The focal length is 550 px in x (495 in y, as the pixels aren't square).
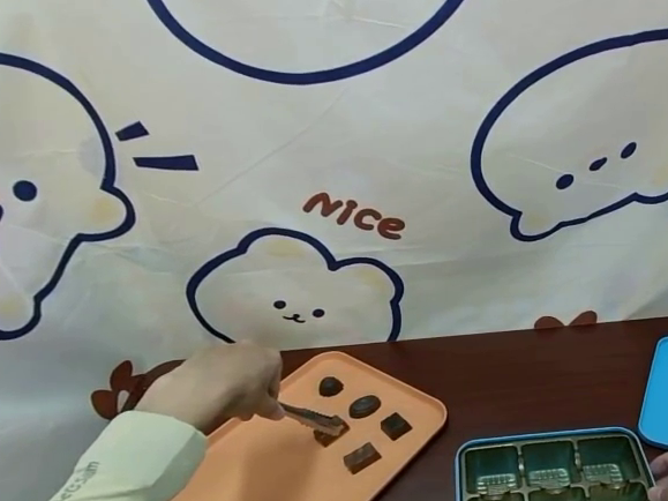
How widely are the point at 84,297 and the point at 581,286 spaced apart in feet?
1.870

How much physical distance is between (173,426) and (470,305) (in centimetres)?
39.8

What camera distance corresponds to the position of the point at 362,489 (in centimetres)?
56.0

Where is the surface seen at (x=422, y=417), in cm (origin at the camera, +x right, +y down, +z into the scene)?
(9.4, 20.7, 60.4)

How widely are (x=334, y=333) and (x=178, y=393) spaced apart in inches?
12.28

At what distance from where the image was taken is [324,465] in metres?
0.593

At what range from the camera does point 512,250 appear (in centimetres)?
63.0

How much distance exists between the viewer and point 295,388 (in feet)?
2.262

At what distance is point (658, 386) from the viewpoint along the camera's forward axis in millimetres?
542

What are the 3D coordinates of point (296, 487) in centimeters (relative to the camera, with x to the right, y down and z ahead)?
(-4.1, 27.3, 58.0)

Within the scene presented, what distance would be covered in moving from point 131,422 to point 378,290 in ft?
1.106

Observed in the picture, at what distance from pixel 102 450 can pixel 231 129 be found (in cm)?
32.4

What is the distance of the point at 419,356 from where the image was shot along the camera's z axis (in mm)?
734

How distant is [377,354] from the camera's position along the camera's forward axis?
2.458 feet

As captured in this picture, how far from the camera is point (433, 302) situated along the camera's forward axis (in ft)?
2.253

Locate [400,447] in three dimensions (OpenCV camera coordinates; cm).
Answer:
(6.7, 23.7, 58.4)

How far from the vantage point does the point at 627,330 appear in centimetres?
68.1
